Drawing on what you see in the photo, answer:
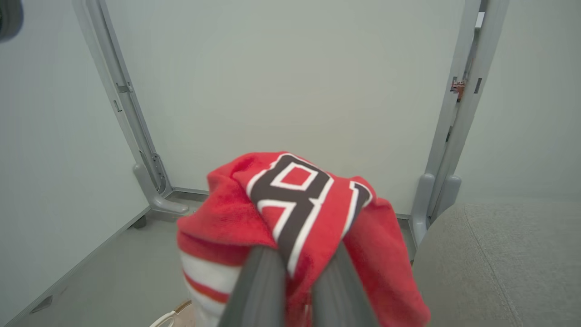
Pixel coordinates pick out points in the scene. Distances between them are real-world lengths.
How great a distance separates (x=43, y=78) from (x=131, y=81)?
0.879 feet

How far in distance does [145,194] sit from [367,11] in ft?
2.928

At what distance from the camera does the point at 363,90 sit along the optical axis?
58.2 cm

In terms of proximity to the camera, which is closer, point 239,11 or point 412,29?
point 412,29

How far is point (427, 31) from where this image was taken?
490mm

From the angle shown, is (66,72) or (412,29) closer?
(412,29)

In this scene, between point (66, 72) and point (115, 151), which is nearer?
point (66, 72)

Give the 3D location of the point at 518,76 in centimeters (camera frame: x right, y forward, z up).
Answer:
(51.8, 47.9, 19.5)

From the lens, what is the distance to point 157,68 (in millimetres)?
702

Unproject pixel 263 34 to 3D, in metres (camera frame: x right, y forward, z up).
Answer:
(-0.071, 0.581, 0.338)

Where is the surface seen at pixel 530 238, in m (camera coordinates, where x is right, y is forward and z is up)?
(0.319, 0.279, -0.100)

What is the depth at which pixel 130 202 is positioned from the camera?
751 mm

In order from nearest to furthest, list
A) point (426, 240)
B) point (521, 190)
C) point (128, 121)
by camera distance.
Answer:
1. point (426, 240)
2. point (521, 190)
3. point (128, 121)

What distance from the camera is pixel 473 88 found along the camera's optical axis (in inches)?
20.34

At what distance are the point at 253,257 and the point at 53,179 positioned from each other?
74.9cm

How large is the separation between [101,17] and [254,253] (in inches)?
36.17

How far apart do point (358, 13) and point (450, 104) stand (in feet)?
1.035

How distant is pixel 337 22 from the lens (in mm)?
527

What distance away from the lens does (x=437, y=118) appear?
1.854 feet

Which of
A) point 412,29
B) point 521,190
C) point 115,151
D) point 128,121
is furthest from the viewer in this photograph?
point 128,121

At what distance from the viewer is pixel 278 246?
0.069 metres

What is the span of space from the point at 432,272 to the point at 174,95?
2.710 ft

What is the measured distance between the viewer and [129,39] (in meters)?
0.677
